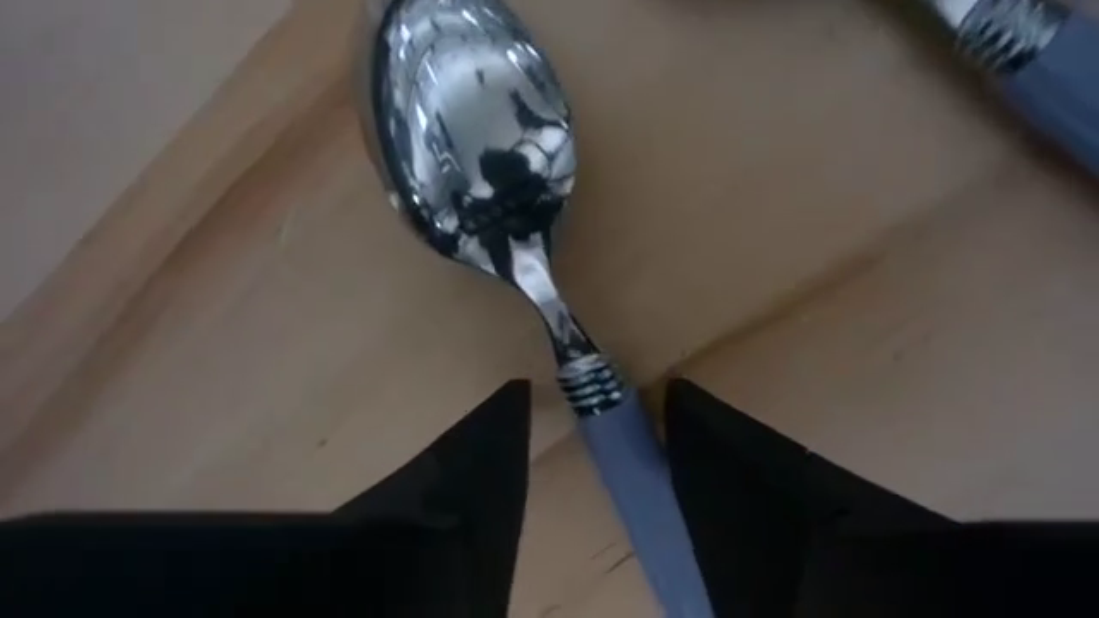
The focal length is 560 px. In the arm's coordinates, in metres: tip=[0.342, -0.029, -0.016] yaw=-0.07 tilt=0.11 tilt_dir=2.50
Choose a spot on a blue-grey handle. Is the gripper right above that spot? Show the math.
Blue-grey handle: at (622, 490)
Where the gripper would land: (604, 410)
Error right in the picture: about 0.004 m
Error up in the picture: about -0.010 m
Picture right, in the arm's axes = (cos(yaw), sin(yaw)) = (cos(-0.07), sin(-0.07)) = (0.998, -0.070)
Picture up, in the arm's axes = (-sin(yaw), cos(yaw)) = (0.070, 0.998)
Move = error right * picture right + error up * picture up = 0.004 * (0.998, -0.070) + (-0.010) * (0.070, 0.998) = (0.003, -0.010) m
Target = tip + move = (0.342, -0.029) + (0.003, -0.010) = (0.345, -0.039) m
Distance to move = sqrt(0.003^2 + (-0.010)^2) = 0.010 m
Lined up (within 0.02 m)? 0.010 < 0.02, so yes
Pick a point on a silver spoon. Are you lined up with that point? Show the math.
Silver spoon: at (473, 121)
Where the gripper would land: (604, 410)
Error right in the picture: about -0.020 m
Error up in the picture: about 0.054 m
Picture right, in the arm's axes = (cos(yaw), sin(yaw)) = (cos(-0.07), sin(-0.07)) = (0.998, -0.070)
Picture up, in the arm's axes = (-sin(yaw), cos(yaw)) = (0.070, 0.998)
Move = error right * picture right + error up * picture up = -0.020 * (0.998, -0.070) + 0.054 * (0.070, 0.998) = (-0.016, 0.055) m
Target = tip + move = (0.342, -0.029) + (-0.016, 0.055) = (0.326, 0.026) m
Distance to move = sqrt((-0.016)^2 + 0.055^2) = 0.057 m
Lined up (within 0.02 m)? 0.057 >= 0.02, so no
